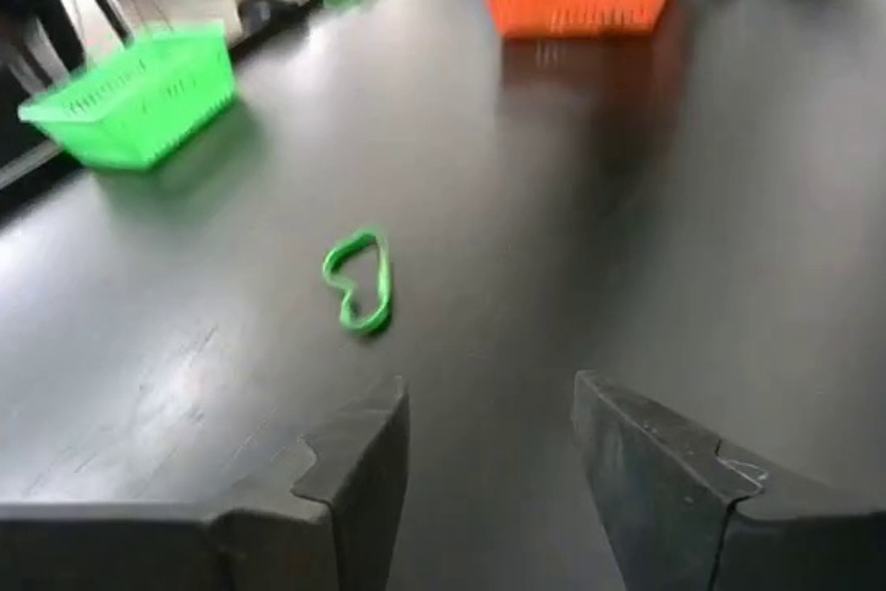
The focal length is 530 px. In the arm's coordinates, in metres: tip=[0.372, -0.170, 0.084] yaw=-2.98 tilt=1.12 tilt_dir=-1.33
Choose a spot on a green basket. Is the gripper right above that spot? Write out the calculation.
Green basket: at (140, 100)
Where the gripper would land: (523, 545)
Gap right in the picture: about -0.261 m
Gap up in the picture: about 0.334 m
Picture right, in the arm's axes = (cos(yaw), sin(yaw)) = (cos(-2.98), sin(-2.98)) = (-0.987, -0.161)
Picture up, in the arm's axes = (-sin(yaw), cos(yaw)) = (0.161, -0.987)
Move = gap right * picture right + gap up * picture up = -0.261 * (-0.987, -0.161) + 0.334 * (0.161, -0.987) = (0.311, -0.288) m
Target = tip + move = (0.372, -0.170) + (0.311, -0.288) = (0.683, -0.458) m
Length of the move = sqrt(0.311^2 + (-0.288)^2) = 0.424 m
Lined up (within 0.02 m)? 0.424 >= 0.02, so no
